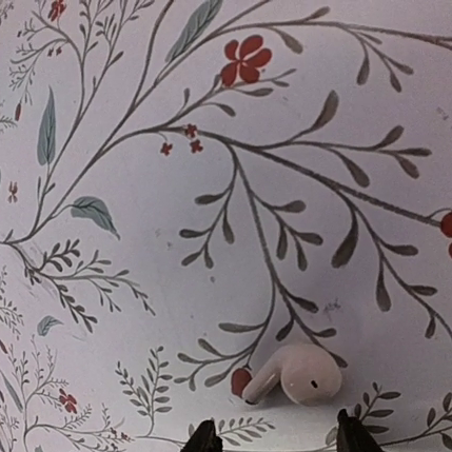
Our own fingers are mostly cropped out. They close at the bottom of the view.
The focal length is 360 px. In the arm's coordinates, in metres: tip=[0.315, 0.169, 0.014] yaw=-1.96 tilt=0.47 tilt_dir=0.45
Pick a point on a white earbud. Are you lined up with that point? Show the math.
White earbud: pixel (307, 373)
Going straight down, the gripper lands at: (288, 419)
Gap right in the picture: about 0.007 m
Gap up in the picture: about 0.018 m
Picture right, in the arm's axes = (cos(yaw), sin(yaw)) = (cos(-1.96), sin(-1.96)) = (-0.379, -0.925)
Picture up, in the arm's axes = (-sin(yaw), cos(yaw)) = (0.925, -0.379)
Move = gap right * picture right + gap up * picture up = 0.007 * (-0.379, -0.925) + 0.018 * (0.925, -0.379) = (0.014, -0.013) m
New position = tip + move = (0.315, 0.169) + (0.014, -0.013) = (0.329, 0.156) m
Distance to move = sqrt(0.014^2 + (-0.013)^2) = 0.019 m
Lined up (within 0.02 m)? 0.019 < 0.02, so yes
